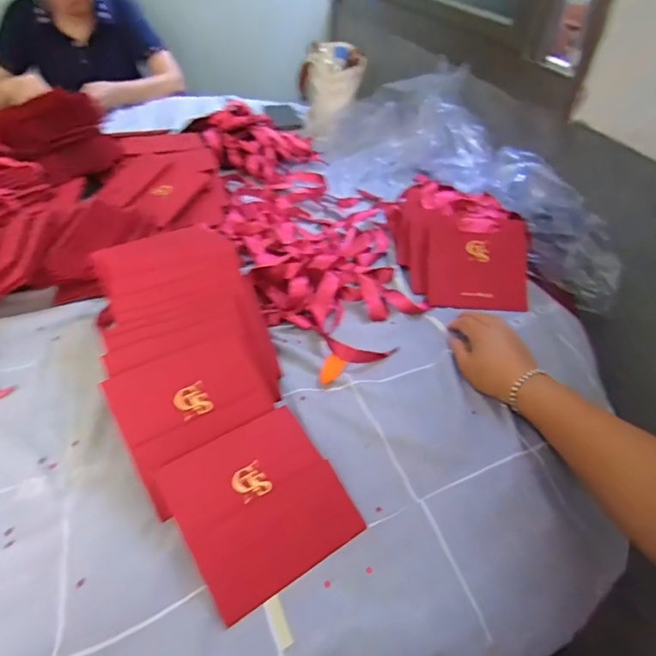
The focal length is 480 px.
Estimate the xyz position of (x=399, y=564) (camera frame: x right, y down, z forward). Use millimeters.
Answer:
(60, 198, 400)

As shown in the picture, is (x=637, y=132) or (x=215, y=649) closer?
(x=215, y=649)

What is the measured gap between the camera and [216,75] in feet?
6.027

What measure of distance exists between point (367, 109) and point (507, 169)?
354 millimetres

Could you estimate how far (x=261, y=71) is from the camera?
183.9cm

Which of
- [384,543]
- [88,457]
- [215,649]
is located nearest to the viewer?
[215,649]

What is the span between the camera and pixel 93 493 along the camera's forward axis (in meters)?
0.461

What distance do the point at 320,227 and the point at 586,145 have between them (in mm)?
445

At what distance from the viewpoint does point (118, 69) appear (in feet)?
4.580

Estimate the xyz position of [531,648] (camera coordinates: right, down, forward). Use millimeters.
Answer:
(169, 267, 398)

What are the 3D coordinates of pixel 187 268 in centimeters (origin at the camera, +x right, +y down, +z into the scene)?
(-15.5, -6.6, 52.8)

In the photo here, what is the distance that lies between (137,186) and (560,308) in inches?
27.27

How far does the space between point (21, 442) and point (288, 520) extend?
28.9 cm

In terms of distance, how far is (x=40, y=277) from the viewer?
0.581 metres

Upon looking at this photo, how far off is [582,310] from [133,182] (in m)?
0.761

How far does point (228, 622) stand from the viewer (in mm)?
368

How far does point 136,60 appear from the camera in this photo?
4.566ft

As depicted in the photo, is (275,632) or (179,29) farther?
(179,29)

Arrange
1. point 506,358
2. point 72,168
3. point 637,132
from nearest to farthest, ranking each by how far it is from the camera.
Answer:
1. point 506,358
2. point 637,132
3. point 72,168

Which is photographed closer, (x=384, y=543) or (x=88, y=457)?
(x=384, y=543)

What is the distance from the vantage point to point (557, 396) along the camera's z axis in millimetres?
463

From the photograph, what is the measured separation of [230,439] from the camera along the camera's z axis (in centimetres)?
45.5

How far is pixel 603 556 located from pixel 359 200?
0.658m
